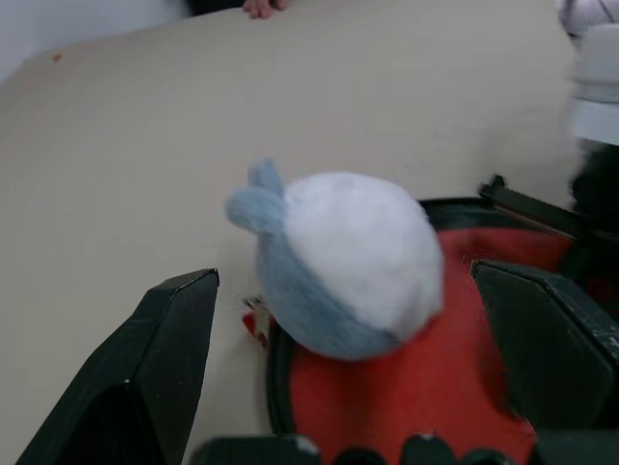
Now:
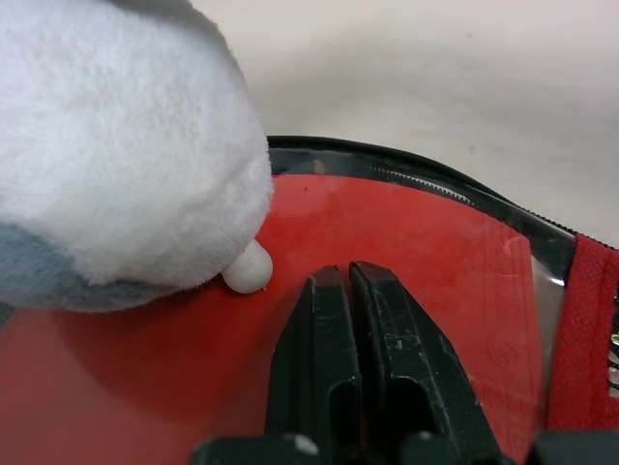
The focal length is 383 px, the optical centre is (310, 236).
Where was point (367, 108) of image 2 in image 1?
[420, 161]
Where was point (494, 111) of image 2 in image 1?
[509, 137]
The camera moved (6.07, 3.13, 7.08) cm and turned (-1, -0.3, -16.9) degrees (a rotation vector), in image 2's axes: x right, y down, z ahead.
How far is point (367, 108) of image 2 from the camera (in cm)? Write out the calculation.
In image 1: (420, 161)
Lens distortion: small
Without the rotation = (420, 161) rotated by (1, 0.3, 16.9) degrees = (441, 190)
Shift in y = 190 - 108 = 82 px
Pixels from centre = 190 - 236 = -46 px
Depth = (focal length × move down - pixels from centre × move ahead) / shift = (383 × 3.13 - (-46) × 7.08) / 82 = (1198.79 - (-325.68)) / 82 = 1524.47 / 82 = 18.6 cm
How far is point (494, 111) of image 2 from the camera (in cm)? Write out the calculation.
In image 1: (509, 137)
Lens distortion: small
Without the rotation = (509, 137) rotated by (1, 0.3, 16.9) degrees = (534, 193)
Shift in y = 193 - 111 = 82 px
Pixels from centre = 193 - 236 = -43 px
Depth = (focal length × move down - pixels from centre × move ahead) / shift = (383 × 3.13 - (-43) × 7.08) / 82 = (1198.79 - (-304.44)) / 82 = 1503.23 / 82 = 18.3 cm
